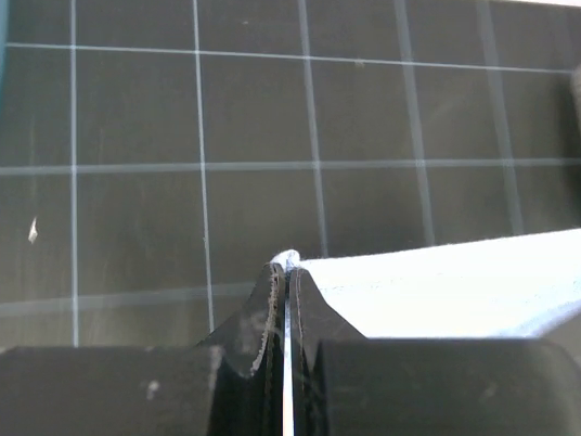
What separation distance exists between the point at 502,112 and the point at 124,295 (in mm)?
420

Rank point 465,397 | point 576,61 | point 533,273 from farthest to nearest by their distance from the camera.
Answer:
point 576,61 > point 533,273 > point 465,397

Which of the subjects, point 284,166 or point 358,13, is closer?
point 284,166

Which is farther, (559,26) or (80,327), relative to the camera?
(559,26)

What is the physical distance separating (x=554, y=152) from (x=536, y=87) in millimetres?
77

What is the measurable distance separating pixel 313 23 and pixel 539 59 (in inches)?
10.57

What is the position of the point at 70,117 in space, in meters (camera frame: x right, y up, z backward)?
(-0.182, 0.083, -0.356)

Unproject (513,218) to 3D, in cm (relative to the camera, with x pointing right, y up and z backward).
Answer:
(23.2, -0.1, -43.7)

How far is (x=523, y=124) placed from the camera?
46.1cm

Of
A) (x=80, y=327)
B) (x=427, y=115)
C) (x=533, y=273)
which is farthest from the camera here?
(x=427, y=115)

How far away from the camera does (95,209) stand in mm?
348

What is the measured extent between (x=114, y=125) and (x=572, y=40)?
0.52 m

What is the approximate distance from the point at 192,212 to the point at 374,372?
0.34m

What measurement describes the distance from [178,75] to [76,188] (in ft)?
0.43

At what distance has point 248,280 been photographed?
1.198 feet

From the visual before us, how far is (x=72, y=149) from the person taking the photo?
352 mm

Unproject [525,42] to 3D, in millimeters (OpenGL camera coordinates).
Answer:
(268, 200, -481)

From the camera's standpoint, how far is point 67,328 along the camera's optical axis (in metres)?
0.33

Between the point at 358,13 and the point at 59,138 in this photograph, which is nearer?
the point at 59,138

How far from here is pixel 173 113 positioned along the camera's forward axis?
1.234ft

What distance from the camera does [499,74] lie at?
465mm

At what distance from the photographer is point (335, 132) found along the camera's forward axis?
1.338 ft

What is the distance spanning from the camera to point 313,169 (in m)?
0.40
